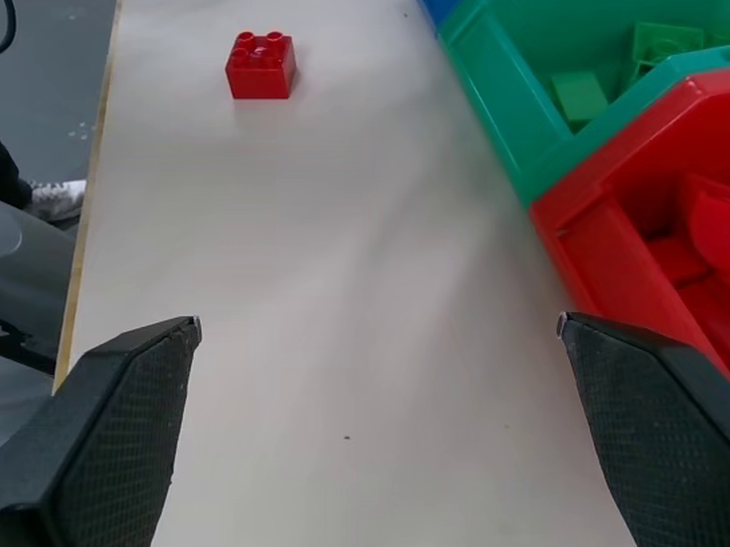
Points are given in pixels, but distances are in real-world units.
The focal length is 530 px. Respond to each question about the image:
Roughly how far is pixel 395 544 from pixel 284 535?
0.116 ft

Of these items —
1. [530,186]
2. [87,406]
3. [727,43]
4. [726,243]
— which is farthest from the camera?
[727,43]

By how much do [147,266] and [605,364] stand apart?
0.196m

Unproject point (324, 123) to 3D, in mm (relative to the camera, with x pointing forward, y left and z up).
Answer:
(278, 21, 79)

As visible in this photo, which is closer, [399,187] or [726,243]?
[726,243]

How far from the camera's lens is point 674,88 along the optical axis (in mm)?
167

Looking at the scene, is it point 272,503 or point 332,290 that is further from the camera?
point 332,290

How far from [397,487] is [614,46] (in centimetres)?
24.8

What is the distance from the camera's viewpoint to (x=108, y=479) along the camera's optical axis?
6.3 cm

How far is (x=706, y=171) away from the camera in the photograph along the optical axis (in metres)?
0.185

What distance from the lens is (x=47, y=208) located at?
1031 mm

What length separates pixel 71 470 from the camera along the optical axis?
56 millimetres

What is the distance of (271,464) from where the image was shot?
0.178 m

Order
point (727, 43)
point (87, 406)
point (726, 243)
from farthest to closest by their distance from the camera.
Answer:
point (727, 43), point (726, 243), point (87, 406)

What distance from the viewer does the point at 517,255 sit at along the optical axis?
22.4 cm

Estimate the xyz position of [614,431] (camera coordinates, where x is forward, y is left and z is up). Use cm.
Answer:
(8.3, -3.9, -2.5)

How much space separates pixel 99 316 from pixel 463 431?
15.1 cm

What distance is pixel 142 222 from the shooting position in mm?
242

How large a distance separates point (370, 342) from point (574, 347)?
0.375 feet

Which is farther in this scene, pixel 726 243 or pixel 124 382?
pixel 726 243

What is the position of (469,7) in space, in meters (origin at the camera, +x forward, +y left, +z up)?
(0.250, -0.049, 0.125)

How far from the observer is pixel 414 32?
0.326 metres

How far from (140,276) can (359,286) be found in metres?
0.094
